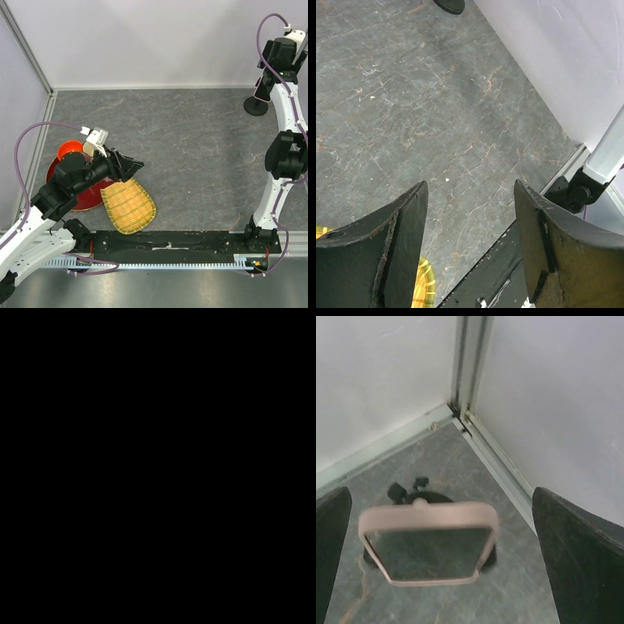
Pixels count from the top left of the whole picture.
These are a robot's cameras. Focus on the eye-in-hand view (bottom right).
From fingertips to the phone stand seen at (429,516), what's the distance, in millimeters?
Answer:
22 millimeters away.
